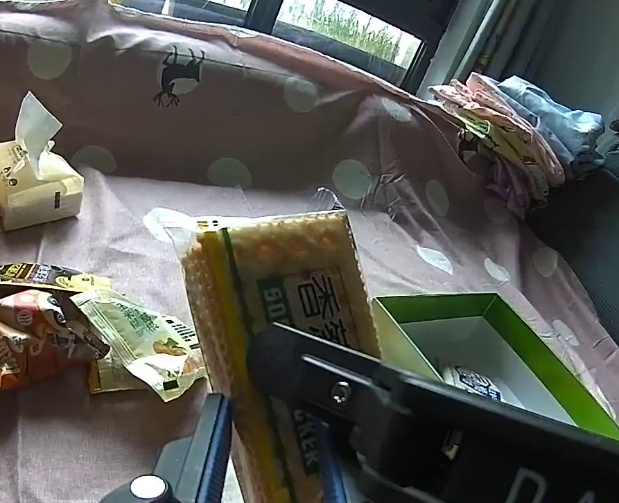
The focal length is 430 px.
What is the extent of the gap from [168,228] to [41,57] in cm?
32.8

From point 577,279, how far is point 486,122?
0.378m

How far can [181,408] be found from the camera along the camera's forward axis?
268 millimetres

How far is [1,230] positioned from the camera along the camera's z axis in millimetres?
341

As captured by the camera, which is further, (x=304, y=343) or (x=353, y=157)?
(x=353, y=157)

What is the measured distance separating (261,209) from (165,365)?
342 millimetres

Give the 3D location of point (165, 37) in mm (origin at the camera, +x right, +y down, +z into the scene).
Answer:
(-211, -333, 565)

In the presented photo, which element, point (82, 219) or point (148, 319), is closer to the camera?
point (148, 319)

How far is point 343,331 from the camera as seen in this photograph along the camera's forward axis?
0.132 meters

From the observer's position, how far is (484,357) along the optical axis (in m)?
0.455

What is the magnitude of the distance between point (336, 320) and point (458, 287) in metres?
0.512

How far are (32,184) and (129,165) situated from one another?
0.213 metres

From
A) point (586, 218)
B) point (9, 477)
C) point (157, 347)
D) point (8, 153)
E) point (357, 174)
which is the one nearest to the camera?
point (9, 477)

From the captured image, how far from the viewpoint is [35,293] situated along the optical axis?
24.3 cm

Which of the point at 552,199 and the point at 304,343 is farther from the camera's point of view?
the point at 552,199

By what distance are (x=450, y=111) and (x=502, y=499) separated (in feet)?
3.179

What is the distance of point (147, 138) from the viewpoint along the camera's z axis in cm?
56.2

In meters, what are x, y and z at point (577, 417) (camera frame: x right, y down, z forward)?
(0.280, 0.159, 0.349)

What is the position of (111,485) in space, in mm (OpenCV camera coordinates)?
(-114, 133, 199)

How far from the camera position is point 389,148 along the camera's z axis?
2.368ft

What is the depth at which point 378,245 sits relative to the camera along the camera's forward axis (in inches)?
23.51

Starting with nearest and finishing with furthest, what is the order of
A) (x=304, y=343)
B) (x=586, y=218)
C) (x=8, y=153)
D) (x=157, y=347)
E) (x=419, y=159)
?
(x=304, y=343)
(x=157, y=347)
(x=8, y=153)
(x=419, y=159)
(x=586, y=218)

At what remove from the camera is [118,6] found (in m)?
0.535
